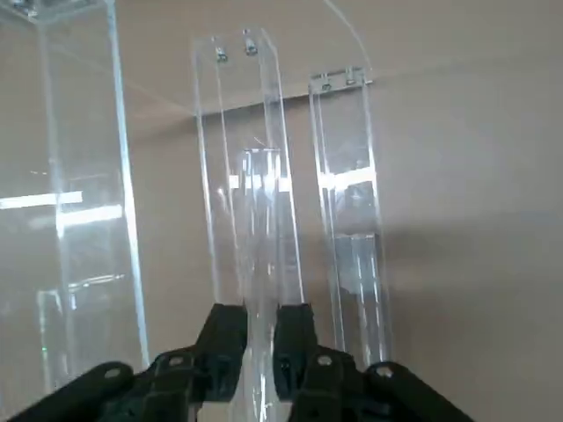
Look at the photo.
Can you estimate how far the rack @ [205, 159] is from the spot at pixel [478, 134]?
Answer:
around 9.0 in
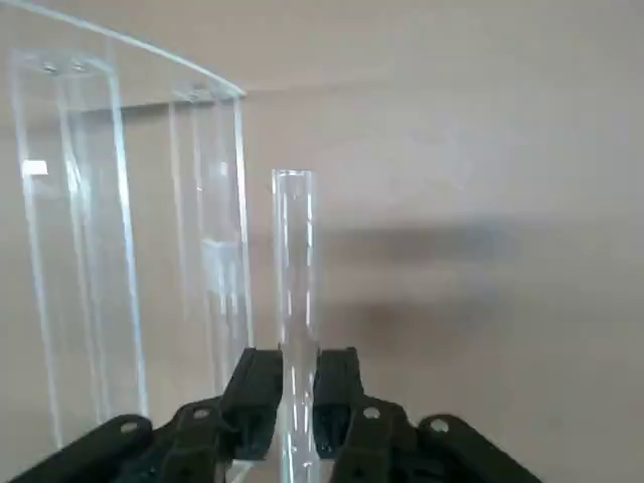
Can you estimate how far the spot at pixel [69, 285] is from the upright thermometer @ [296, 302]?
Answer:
around 9.0 in
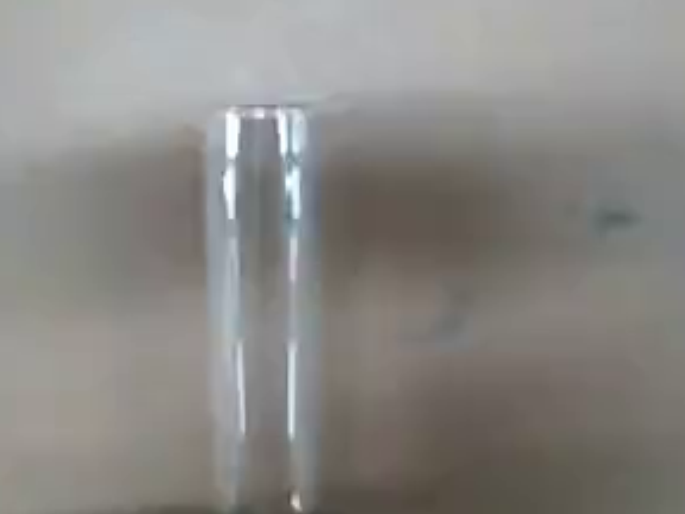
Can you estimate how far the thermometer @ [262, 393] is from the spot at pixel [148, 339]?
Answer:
around 0.9 in
